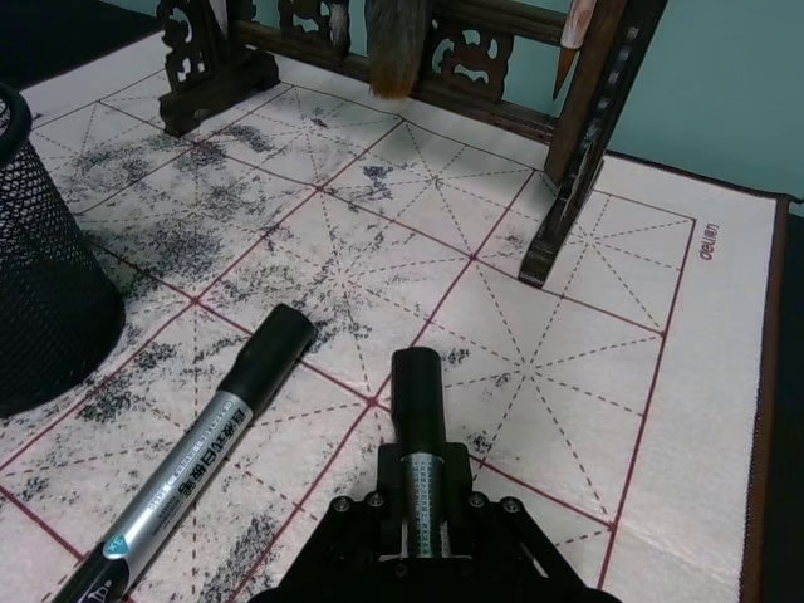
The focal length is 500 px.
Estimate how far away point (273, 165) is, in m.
0.315
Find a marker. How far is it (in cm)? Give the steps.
Pixel: (141, 530)
Opposite edges: (170, 452), (207, 480)
Size in pixels = sqrt((207 - 170)^2 + (480 - 452)^2) = 46 px
Real size ≈ 1.6 cm
Depth = focal length * real size / size in pixels = 500 * 1.6 / 46 = 17.4 cm
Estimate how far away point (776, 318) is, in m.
0.242
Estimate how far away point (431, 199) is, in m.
0.299
